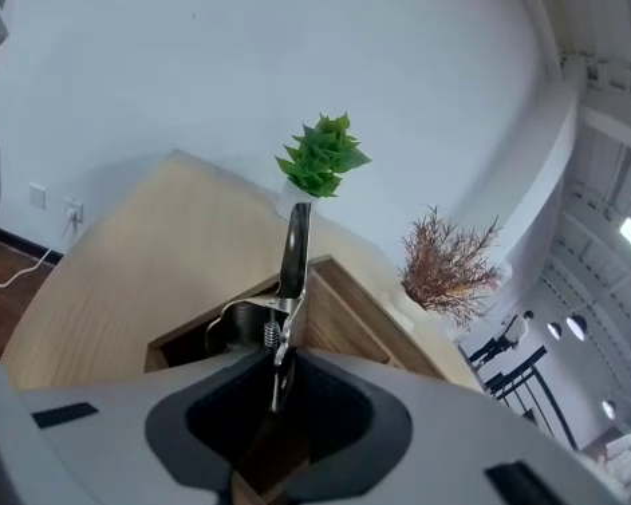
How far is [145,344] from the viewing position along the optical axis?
0.413ft

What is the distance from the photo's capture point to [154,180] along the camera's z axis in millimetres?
317

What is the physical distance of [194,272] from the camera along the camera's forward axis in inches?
8.77

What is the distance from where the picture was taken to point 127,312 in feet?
0.437

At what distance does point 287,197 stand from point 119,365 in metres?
0.486

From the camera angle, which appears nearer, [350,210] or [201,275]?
[201,275]

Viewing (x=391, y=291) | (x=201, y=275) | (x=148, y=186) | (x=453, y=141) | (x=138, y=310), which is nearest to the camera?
(x=138, y=310)

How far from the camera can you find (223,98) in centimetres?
48.0

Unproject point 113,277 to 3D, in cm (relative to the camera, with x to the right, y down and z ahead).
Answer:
(-19.8, 2.7, 14.3)

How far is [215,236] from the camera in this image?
303 mm

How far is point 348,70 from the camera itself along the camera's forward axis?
21.29 inches

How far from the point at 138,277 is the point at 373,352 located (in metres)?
0.230

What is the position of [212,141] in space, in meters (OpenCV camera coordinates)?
(-0.319, -0.358, 0.546)

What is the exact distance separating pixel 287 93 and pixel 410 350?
708 millimetres

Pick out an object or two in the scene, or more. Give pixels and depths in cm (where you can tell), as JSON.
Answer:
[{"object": "light wood table", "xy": [121, 273], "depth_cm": 15.3}, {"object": "open wooden box", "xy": [357, 316]}]

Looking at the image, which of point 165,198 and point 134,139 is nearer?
point 165,198

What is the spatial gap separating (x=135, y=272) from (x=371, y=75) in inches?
33.32

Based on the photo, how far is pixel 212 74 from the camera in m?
0.426
